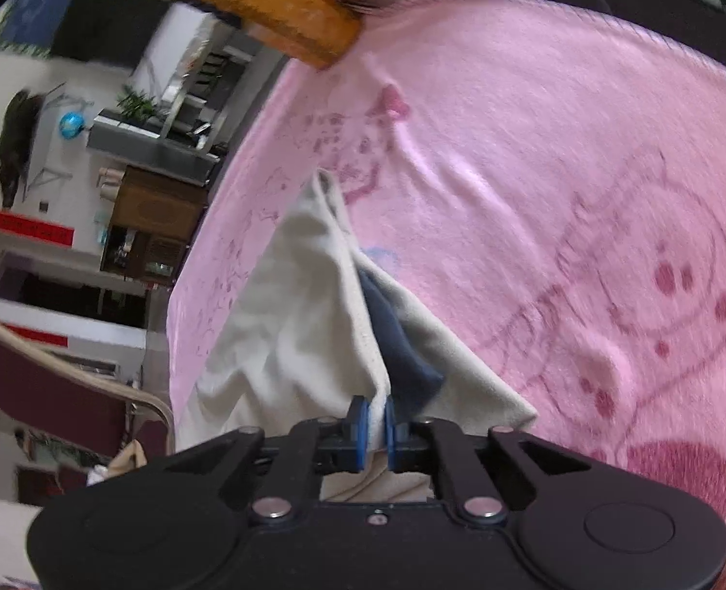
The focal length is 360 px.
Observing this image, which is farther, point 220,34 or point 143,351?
point 143,351

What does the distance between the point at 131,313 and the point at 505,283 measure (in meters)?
4.270

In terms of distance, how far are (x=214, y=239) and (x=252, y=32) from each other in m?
0.301

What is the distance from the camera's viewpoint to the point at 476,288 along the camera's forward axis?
165mm

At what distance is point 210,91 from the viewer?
1.842 metres

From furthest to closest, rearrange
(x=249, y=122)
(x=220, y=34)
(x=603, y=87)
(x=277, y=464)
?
(x=249, y=122), (x=220, y=34), (x=603, y=87), (x=277, y=464)

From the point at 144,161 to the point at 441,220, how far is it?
7.778 ft

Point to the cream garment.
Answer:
(285, 322)

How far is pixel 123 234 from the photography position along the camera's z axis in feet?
6.797

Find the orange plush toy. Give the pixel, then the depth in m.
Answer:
(294, 22), 0.297 m

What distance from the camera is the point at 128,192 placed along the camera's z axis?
1.855 m

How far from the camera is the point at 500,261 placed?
15.8cm

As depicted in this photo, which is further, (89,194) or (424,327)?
(89,194)

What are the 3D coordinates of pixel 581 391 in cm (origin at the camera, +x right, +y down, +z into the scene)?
(8.4, 3.6, 11.7)

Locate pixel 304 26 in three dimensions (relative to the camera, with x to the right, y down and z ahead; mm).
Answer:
(-66, -288, 305)

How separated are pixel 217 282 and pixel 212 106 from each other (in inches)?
79.61

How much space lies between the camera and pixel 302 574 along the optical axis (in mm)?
39

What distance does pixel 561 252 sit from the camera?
0.136m

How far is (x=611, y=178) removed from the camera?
0.398 ft
